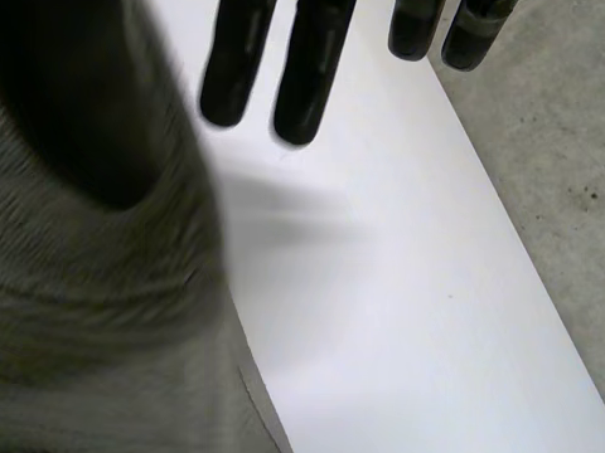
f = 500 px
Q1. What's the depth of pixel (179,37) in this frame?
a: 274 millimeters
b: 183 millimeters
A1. a: 274 millimeters

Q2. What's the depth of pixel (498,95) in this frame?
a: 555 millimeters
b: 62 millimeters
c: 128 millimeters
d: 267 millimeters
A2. a: 555 millimeters

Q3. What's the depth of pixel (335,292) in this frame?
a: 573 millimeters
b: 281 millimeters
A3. b: 281 millimeters

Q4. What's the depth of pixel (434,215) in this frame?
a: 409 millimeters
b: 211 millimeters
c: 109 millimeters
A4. a: 409 millimeters

